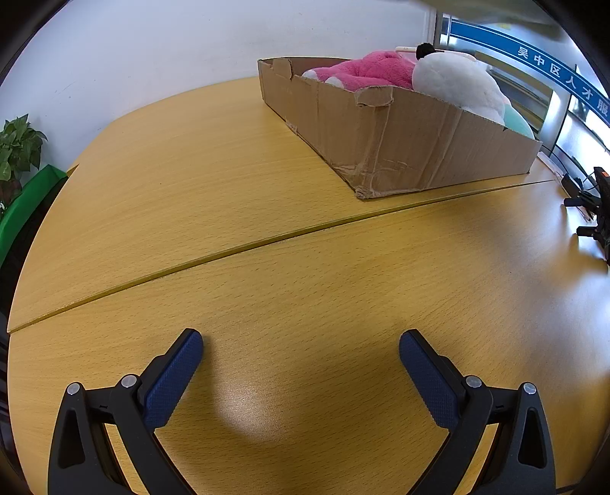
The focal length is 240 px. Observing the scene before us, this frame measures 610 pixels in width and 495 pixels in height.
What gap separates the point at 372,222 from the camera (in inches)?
6.48

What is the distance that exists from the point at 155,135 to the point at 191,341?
0.38 meters

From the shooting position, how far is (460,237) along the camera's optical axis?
15.8 centimetres

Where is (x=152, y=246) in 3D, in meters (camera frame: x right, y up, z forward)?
(-0.111, 0.012, 0.150)

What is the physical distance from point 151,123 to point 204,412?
0.52 meters

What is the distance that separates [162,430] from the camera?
8.0 centimetres

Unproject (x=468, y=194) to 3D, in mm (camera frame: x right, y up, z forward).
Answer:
(179, 73, 197)

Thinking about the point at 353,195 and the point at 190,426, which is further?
the point at 353,195

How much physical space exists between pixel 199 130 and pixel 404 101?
0.955 ft

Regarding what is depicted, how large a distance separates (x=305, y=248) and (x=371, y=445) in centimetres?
12.1

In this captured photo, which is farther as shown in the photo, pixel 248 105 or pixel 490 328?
pixel 248 105

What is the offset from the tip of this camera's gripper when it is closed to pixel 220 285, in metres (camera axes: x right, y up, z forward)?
(-0.048, 0.021, 0.002)

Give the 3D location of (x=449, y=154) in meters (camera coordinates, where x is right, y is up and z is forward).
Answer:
(0.131, 0.096, 0.162)

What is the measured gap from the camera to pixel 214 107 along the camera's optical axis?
0.36m

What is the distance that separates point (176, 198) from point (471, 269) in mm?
249

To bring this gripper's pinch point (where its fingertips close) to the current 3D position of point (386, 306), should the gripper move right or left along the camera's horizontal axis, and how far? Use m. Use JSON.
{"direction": "right", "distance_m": 0.048}

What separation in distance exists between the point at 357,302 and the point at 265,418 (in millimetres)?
78

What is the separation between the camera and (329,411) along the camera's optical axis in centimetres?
9.3

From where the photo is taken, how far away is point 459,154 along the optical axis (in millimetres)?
167

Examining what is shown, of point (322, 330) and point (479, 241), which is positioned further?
point (479, 241)

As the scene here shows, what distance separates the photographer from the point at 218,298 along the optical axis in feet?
0.42

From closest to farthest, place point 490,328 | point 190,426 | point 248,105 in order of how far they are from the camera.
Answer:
point 190,426
point 490,328
point 248,105

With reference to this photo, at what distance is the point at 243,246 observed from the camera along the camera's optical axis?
0.15m

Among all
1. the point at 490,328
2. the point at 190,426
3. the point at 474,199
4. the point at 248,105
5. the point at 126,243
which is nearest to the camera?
the point at 190,426

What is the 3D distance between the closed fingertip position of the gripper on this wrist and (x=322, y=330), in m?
0.02

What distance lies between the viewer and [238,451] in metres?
0.08

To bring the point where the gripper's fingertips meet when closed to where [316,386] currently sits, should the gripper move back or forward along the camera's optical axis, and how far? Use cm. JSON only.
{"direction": "back", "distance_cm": 3.0}
